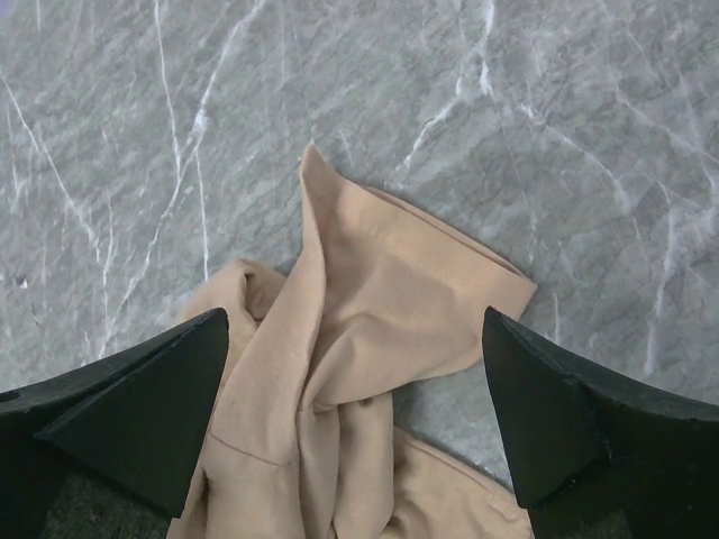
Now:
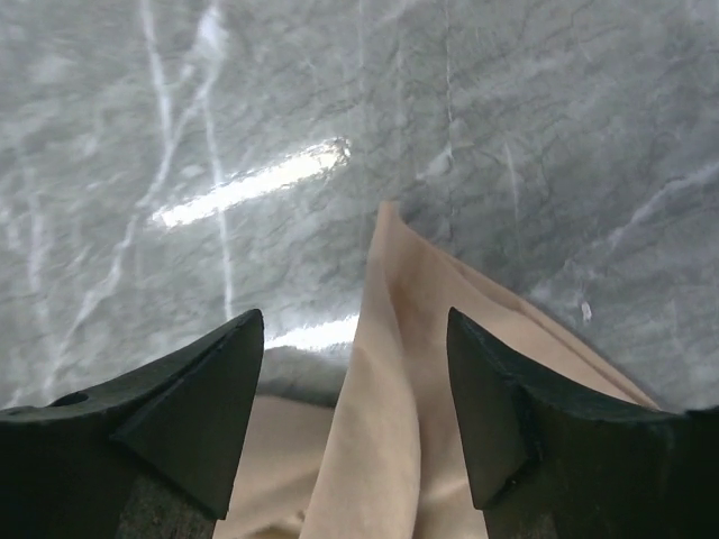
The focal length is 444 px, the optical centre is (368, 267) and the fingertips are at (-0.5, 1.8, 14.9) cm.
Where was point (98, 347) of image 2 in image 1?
[132, 316]
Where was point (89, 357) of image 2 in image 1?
[126, 325]
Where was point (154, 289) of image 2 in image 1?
[166, 266]
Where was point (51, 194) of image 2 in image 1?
[119, 224]
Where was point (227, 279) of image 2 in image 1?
[205, 247]
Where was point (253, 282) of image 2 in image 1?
[219, 245]
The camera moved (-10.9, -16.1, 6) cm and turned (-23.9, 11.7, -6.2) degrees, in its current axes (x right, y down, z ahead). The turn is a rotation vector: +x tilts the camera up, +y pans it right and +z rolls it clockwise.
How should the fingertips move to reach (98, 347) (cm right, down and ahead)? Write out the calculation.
Same point in image 1: (132, 316)
Lens distortion: small
Without the rotation = (132, 316) rotated by (23.9, -11.7, 6.2) degrees = (-15, 80)
Parallax in y = 80 - 347 = -267 px
Pixels from centre = 80 - 267 = -187 px
Depth = (focal length * move down - pixels from centre * move ahead) / parallax = (444 * (-16.1) - (-187) * 6) / (-267) = (-7148.4 - (-1122)) / (-267) = -6026.4 / (-267) = 22.6 cm
Right of the camera: about -13.9 cm
Down from the camera: about 4.1 cm
From the fingertips = (right, down, depth) - fingertips = (-13.9, 4.1, 22.6) - (-0.5, 1.8, 14.9) = (-13.4, 2.3, 7.7) cm
Is that point where the fingertips would close? no
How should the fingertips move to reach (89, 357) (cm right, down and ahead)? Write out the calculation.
Same point in image 1: (126, 325)
Lens distortion: small
Without the rotation = (126, 325) rotated by (23.9, -11.7, 6.2) degrees = (-21, 91)
Parallax in y = 91 - 357 = -266 px
Pixels from centre = 91 - 267 = -176 px
Depth = (focal length * move down - pixels from centre * move ahead) / parallax = (444 * (-16.1) - (-176) * 6) / (-266) = (-7148.4 - (-1056)) / (-266) = -6092.4 / (-266) = 22.9 cm
Right of the camera: about -14.6 cm
Down from the camera: about 4.7 cm
From the fingertips = (right, down, depth) - fingertips = (-14.6, 4.7, 22.9) - (-0.5, 1.8, 14.9) = (-14.1, 2.9, 8.0) cm
Is that point where the fingertips would close? no
